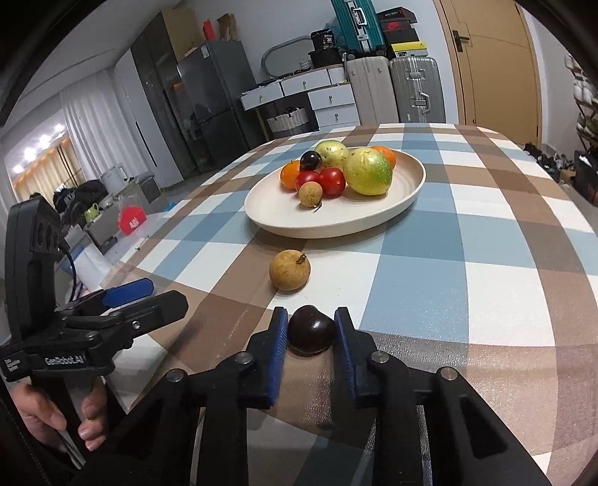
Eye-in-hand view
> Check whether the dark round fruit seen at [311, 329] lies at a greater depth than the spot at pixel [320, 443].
Yes.
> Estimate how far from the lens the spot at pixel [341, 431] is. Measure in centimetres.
The camera sees the spot at pixel [341, 431] at a depth of 8.7 centimetres.
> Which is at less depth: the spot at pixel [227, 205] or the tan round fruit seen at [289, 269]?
Of the tan round fruit seen at [289, 269] and the spot at pixel [227, 205], the one nearer the lens is the tan round fruit seen at [289, 269].
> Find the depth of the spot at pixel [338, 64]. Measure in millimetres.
Along the camera's viewing axis, the spot at pixel [338, 64] is 1244 millimetres out.
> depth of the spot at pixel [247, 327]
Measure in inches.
The spot at pixel [247, 327] lies at roughly 5.9 inches from the camera.
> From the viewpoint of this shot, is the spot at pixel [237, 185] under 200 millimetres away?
No.
